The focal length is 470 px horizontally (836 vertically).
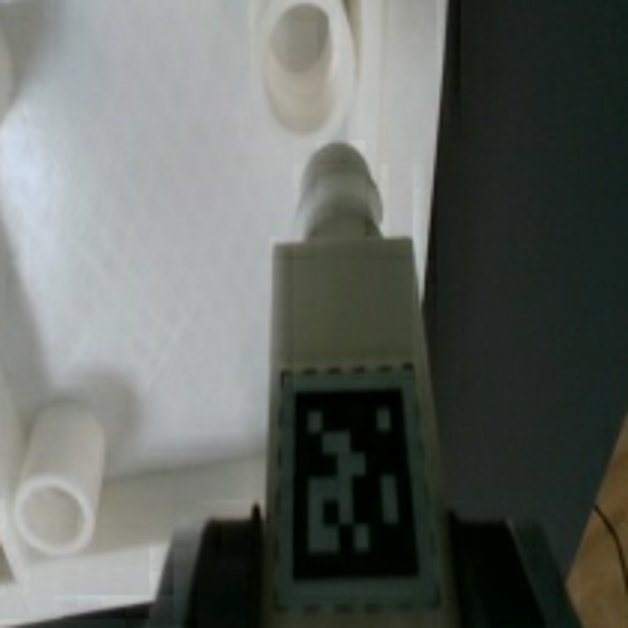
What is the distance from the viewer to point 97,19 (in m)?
0.158

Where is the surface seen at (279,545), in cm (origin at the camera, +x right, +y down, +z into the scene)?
(-0.5, 2.0, 7.4)

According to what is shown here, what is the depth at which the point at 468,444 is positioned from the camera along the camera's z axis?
27.6 cm

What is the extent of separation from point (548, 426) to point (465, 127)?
0.138 metres

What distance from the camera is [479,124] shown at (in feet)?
0.652

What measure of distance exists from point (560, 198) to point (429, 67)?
0.329 feet

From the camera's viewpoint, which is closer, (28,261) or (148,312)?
(28,261)

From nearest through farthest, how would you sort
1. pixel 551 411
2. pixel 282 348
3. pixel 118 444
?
pixel 282 348, pixel 118 444, pixel 551 411

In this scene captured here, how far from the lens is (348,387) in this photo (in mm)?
83

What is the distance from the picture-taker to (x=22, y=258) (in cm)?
18.8

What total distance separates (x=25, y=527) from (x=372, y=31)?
0.193 m

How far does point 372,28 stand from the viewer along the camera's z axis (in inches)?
6.04

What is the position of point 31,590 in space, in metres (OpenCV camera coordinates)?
(-0.136, 0.075, 0.230)

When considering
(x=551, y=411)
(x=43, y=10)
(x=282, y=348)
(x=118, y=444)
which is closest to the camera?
(x=282, y=348)

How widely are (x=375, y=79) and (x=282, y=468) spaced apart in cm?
10.4

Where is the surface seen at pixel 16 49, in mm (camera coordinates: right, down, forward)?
(-99, -50, 159)

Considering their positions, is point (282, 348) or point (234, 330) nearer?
point (282, 348)

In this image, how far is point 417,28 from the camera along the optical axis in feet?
0.499

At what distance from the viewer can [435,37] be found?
0.153 metres

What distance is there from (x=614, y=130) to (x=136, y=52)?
7.91 inches

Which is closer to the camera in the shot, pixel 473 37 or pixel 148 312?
pixel 473 37

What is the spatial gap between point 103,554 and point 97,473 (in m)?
0.025

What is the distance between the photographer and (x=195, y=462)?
0.809 feet
